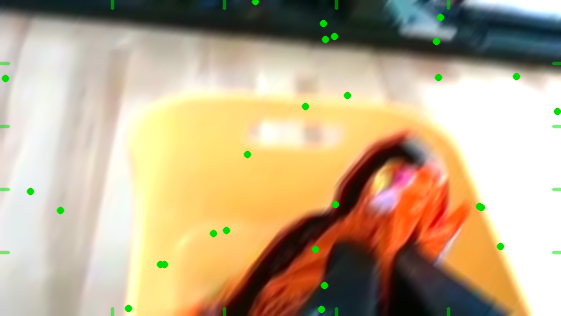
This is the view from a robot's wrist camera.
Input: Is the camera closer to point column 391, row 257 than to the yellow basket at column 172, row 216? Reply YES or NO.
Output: YES
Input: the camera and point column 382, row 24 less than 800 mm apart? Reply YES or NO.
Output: YES
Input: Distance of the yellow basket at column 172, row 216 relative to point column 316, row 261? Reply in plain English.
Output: About 145 mm, straight-line.
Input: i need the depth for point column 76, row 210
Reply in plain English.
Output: I'd estimate 266 mm.
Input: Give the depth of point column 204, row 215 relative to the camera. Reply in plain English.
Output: It's 256 mm away.
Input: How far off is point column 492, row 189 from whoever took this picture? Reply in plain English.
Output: The depth is 320 mm.
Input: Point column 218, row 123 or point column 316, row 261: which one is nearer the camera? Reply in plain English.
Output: Point column 316, row 261, by the look of it.
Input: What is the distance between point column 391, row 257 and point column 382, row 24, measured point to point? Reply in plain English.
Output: I'd say 348 mm.
